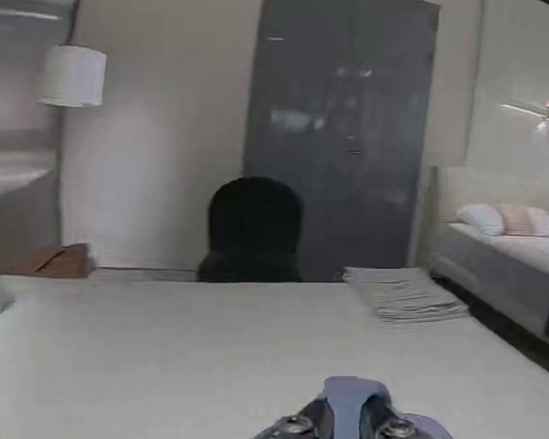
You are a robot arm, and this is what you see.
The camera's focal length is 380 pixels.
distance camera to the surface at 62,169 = 250 cm
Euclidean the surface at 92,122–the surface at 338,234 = 203 cm
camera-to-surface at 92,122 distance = 248 cm
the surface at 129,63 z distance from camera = 246 cm
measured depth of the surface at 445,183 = 278 cm
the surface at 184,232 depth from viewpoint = 274 cm
